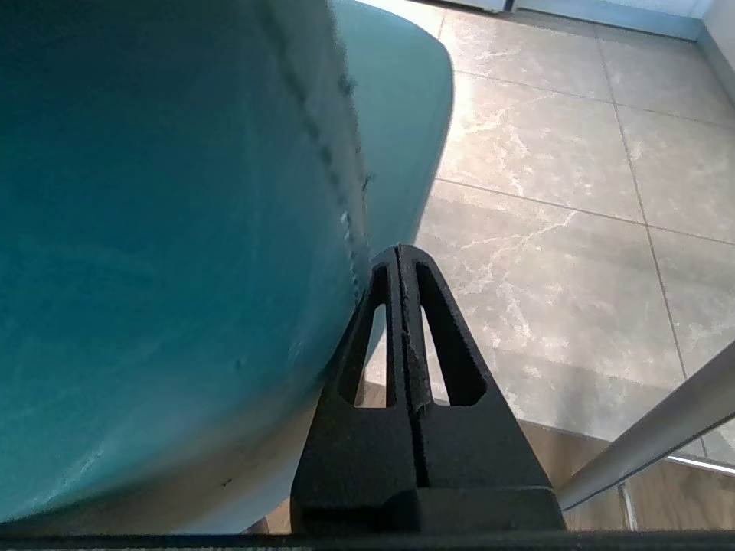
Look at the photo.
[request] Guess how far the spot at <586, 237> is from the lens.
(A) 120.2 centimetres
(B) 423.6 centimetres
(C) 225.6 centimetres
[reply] (A)
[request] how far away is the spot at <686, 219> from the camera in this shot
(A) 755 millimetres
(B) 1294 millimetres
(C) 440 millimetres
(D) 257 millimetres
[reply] (B)
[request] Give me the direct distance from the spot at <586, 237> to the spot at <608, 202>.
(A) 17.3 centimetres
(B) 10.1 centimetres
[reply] (A)
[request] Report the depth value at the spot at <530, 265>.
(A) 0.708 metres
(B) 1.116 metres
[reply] (B)
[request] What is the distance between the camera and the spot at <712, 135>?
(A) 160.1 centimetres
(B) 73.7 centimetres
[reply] (A)
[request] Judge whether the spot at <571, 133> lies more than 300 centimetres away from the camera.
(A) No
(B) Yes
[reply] (A)
